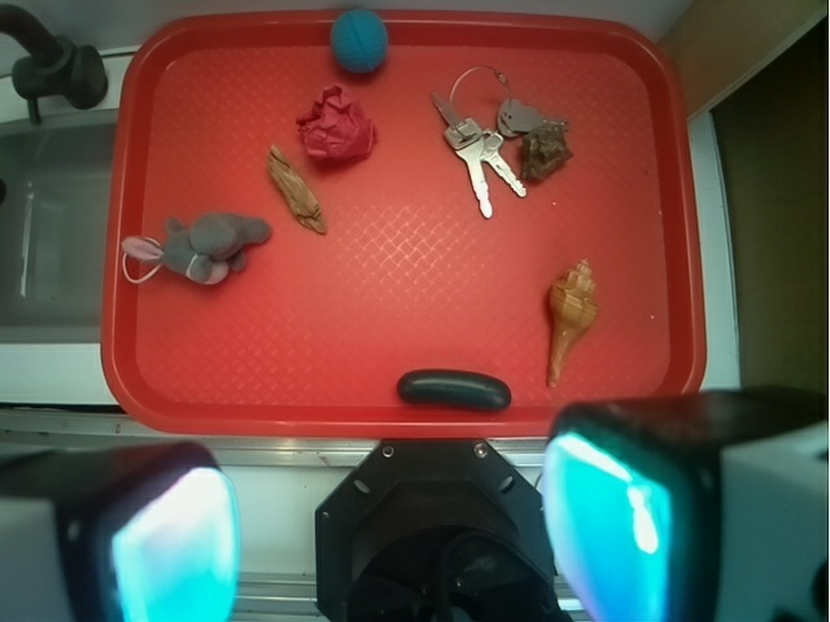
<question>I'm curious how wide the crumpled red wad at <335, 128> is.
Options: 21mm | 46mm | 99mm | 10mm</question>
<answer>46mm</answer>
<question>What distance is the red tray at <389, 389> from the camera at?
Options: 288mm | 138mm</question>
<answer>288mm</answer>
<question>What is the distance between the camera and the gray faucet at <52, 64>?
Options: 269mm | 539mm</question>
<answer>269mm</answer>
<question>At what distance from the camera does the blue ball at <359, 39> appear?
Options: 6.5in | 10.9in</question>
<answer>10.9in</answer>
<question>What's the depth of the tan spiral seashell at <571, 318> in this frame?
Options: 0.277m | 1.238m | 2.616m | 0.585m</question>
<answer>0.277m</answer>
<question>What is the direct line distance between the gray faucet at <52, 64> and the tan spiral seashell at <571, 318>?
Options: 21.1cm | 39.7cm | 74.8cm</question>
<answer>39.7cm</answer>
